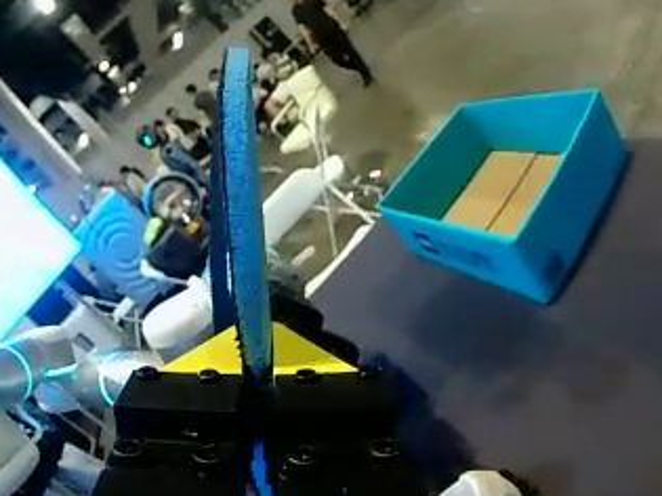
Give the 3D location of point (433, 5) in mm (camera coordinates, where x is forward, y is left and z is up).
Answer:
(5535, -1597, 3362)

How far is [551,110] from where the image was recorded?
2.217 ft

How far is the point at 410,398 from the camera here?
654 millimetres

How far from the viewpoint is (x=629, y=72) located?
191.5 cm

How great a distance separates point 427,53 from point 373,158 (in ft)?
5.674

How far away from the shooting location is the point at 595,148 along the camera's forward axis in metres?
0.573

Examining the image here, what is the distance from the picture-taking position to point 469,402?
57.4 centimetres

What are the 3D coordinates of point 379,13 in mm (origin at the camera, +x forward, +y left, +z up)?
(6362, -883, 3687)

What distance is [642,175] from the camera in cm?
57.5

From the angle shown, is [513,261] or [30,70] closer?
[513,261]

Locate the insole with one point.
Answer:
(236,202)

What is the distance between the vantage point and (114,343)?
4.212 metres

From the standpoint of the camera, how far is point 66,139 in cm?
557.2

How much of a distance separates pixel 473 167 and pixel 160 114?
6.053 meters

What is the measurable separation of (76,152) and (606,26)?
656.8 cm

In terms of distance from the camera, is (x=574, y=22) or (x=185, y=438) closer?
(x=185, y=438)

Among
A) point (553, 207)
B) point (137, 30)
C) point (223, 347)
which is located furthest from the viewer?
point (137, 30)

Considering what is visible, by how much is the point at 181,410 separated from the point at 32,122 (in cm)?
645.4
